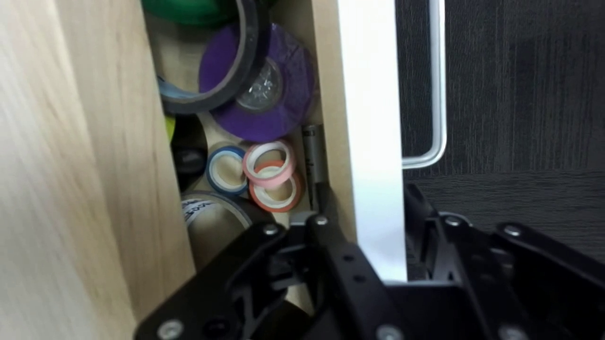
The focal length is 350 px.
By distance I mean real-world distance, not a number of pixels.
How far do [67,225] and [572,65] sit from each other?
3.361 feet

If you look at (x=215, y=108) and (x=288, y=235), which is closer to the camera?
(x=288, y=235)

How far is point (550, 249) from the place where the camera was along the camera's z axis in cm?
11.1

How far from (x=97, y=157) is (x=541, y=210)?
1.048 meters

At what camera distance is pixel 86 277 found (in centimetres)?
10.4

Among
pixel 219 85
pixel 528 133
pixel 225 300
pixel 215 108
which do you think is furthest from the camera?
pixel 528 133

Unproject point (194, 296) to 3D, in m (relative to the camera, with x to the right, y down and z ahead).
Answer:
(-0.028, 0.032, 0.087)

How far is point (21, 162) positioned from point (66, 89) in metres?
0.027

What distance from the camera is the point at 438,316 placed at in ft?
0.280

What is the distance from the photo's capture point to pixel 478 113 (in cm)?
87.1

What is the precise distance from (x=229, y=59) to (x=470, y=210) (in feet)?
2.909

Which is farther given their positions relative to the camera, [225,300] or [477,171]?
[477,171]

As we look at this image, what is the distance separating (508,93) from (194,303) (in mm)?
953

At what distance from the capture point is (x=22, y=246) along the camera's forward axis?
105 millimetres

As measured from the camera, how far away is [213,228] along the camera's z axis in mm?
267

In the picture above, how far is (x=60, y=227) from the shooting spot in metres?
0.101

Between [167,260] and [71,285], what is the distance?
0.028m

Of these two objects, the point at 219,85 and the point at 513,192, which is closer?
the point at 219,85

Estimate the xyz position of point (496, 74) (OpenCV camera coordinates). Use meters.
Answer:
(0.464, -0.237, 0.844)

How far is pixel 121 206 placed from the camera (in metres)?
0.103

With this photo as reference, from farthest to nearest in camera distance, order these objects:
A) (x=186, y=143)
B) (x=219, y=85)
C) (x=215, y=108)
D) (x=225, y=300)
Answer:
1. (x=186, y=143)
2. (x=215, y=108)
3. (x=219, y=85)
4. (x=225, y=300)

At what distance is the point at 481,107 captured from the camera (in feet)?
2.846

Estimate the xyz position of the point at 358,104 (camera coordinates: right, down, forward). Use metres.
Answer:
(0.020, -0.025, 0.129)
